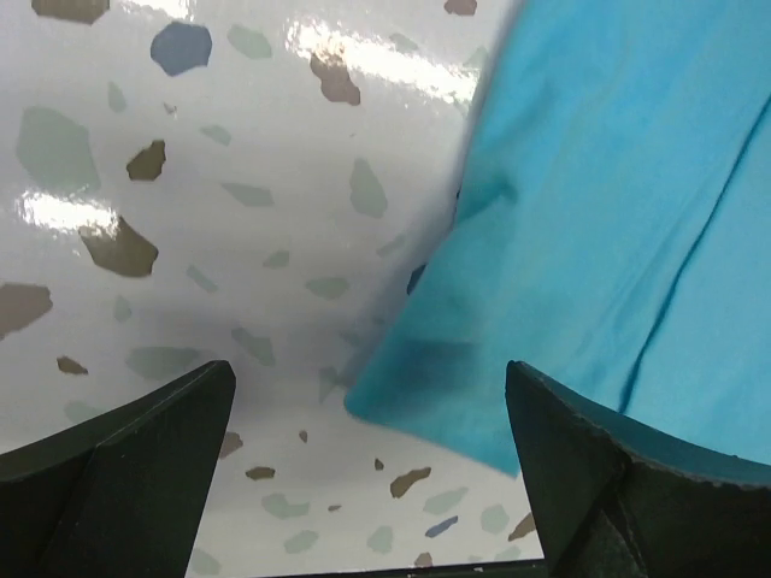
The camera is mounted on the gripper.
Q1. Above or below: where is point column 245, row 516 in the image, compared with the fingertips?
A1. below

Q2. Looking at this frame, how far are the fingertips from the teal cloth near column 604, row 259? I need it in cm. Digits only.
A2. 10.5

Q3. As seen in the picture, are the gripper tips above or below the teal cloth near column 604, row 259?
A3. below

